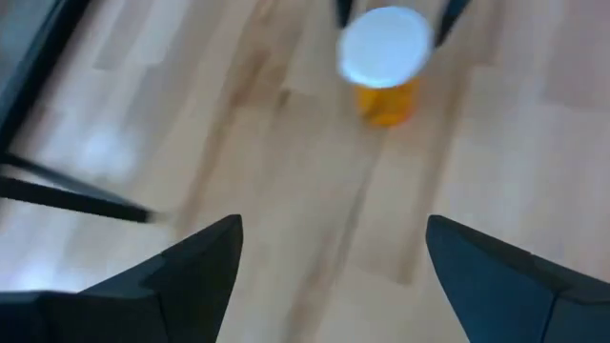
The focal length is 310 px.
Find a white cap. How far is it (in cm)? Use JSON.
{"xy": [384, 48], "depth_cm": 15.8}
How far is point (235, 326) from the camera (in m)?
0.208
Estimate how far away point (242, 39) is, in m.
0.272
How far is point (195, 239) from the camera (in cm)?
8.4
